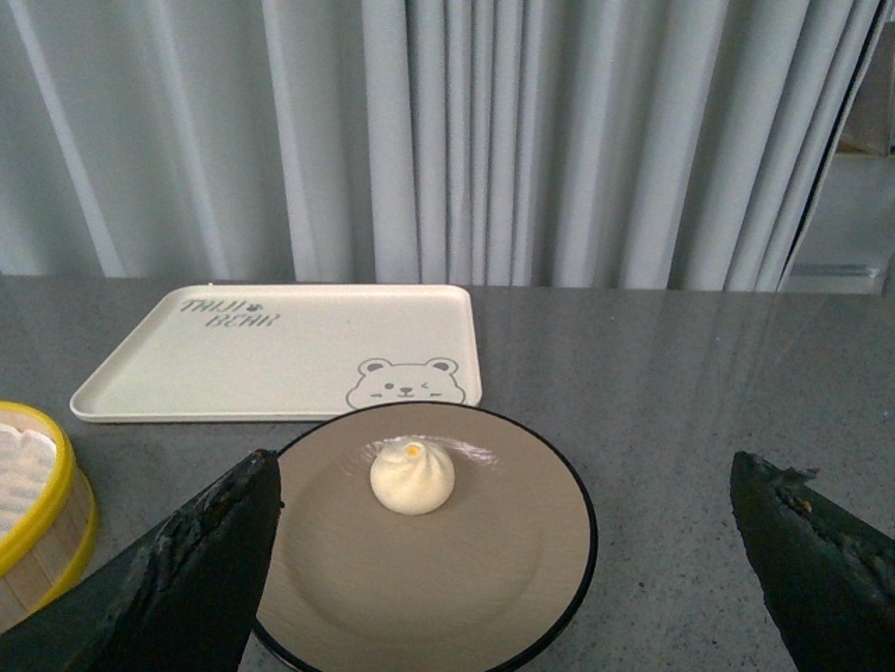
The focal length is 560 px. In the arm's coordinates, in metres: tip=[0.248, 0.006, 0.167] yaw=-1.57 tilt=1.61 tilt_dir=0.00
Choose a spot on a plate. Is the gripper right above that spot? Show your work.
Plate: pixel (470, 584)
Where the gripper would land: below the image
Offset right in the image ≈ 0.000 m
Offset up in the image ≈ 0.153 m
Image right, in the arm's axes = (cos(yaw), sin(yaw)) = (cos(-1.57), sin(-1.57)) = (0.001, -1.000)
Image up, in the arm's axes = (-sin(yaw), cos(yaw)) = (1.000, 0.001)
Move = offset right × image right + offset up × image up = 0.000 × (0.001, -1.000) + 0.153 × (1.000, 0.001) = (0.153, 0.000) m
New position = tip + move = (0.248, 0.006) + (0.153, 0.000) = (0.401, 0.006) m
Length of the move = √(0.153² + 0.000²) = 0.153 m
Lined up (within 0.02 m)? 0.153 ≥ 0.02, so no
